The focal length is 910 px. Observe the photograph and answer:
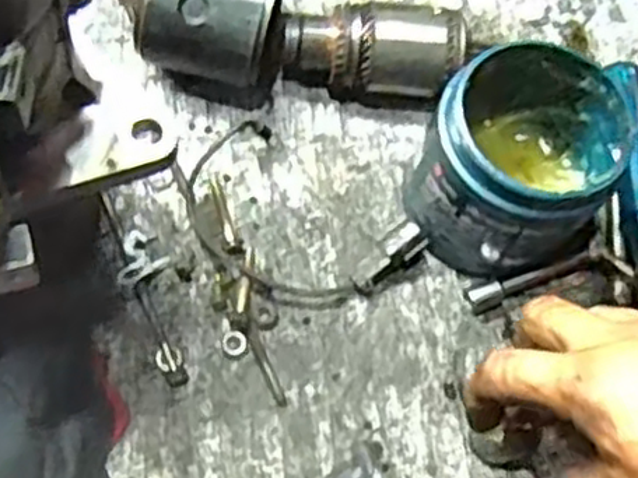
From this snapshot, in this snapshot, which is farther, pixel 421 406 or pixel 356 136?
pixel 356 136

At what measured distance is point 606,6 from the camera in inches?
23.66

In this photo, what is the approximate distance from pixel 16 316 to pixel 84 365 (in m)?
0.04

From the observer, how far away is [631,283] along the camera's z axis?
51.3 centimetres

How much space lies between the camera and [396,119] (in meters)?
0.55

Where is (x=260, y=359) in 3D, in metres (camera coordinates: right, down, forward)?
(-0.031, 0.063, 0.484)

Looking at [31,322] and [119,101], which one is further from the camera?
[119,101]

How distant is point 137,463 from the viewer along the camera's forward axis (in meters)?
0.46

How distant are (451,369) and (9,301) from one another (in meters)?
0.23

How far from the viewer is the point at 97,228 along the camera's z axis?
1.624 ft

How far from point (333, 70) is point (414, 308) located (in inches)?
5.54

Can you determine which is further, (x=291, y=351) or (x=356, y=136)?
(x=356, y=136)

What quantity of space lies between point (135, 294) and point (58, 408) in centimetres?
7.6

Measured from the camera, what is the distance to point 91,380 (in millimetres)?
459

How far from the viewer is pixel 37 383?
17.40 inches

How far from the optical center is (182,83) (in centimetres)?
53.6

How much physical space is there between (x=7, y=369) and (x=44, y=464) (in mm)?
56

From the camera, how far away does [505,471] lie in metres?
0.48

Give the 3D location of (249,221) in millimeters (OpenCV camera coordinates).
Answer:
(-39, -10, 514)

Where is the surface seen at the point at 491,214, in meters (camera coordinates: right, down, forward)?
(0.082, -0.012, 0.453)

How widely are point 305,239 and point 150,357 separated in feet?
0.35
